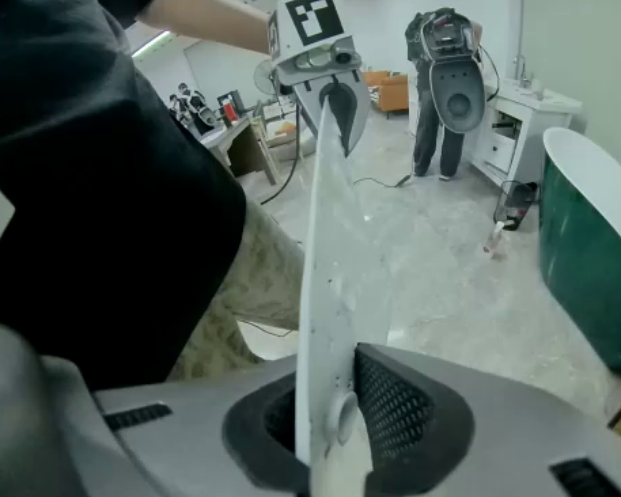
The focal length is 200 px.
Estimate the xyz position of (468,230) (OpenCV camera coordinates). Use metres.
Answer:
(1.057, -0.127, 1.134)

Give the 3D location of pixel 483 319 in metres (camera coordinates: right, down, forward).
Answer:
(0.863, 0.376, 0.789)

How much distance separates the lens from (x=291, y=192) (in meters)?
2.015

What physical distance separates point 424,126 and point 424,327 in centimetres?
152.1

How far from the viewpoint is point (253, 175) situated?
2451 millimetres

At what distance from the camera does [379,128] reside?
2.577 meters

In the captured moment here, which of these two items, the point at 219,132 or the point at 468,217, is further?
the point at 219,132

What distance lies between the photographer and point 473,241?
1074mm

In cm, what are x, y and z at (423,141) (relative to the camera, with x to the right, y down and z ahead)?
(91.0, -90.7, 143.1)

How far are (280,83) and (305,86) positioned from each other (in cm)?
3.1

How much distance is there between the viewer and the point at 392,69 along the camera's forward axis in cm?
277.9

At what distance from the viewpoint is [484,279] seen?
90.5 centimetres

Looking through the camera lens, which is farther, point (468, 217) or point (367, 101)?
point (468, 217)

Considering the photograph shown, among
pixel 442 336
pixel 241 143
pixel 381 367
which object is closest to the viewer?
pixel 381 367

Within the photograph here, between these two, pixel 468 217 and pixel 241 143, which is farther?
pixel 241 143

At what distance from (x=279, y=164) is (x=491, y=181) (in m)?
2.288

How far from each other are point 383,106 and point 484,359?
11.185 feet

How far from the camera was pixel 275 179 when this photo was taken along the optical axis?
2149 millimetres

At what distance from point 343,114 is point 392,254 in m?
1.106

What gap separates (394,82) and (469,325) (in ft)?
10.778

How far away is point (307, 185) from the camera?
2.005m

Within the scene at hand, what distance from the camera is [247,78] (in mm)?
3442

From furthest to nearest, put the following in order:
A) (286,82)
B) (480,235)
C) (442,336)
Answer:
(480,235), (442,336), (286,82)
